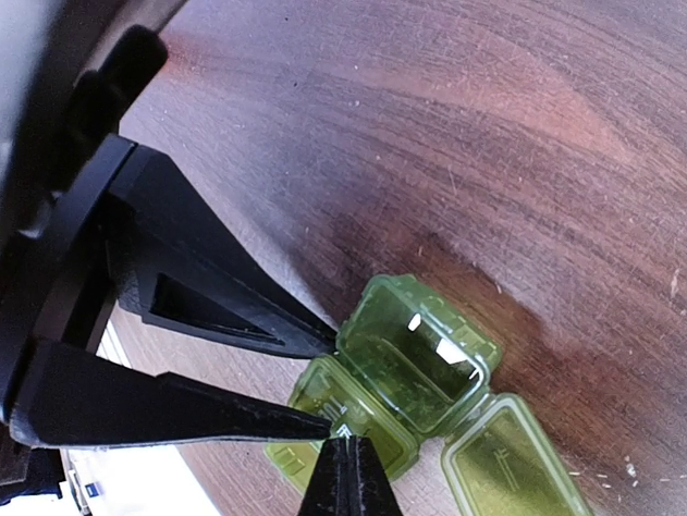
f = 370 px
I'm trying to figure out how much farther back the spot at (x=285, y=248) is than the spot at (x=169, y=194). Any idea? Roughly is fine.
63 millimetres
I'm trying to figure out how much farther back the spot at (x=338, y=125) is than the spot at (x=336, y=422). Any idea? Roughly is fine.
30 millimetres
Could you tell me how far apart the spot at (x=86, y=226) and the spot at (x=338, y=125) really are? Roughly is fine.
91 millimetres
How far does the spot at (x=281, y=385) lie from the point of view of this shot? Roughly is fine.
149 millimetres
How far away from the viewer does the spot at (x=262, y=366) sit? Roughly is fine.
155 millimetres
